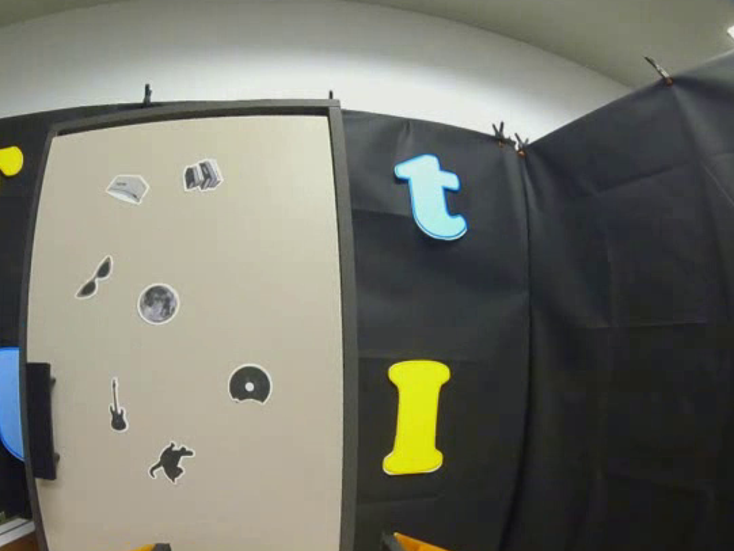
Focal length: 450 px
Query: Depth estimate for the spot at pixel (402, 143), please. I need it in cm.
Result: 52.0 cm.
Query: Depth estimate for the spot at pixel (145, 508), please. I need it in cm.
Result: 15.2 cm.
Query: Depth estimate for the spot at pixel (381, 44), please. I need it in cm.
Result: 66.8 cm.
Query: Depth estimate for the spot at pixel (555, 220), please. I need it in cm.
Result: 50.4 cm.
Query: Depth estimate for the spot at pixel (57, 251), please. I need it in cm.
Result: 17.4 cm.
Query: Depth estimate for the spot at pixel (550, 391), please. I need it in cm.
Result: 45.8 cm.
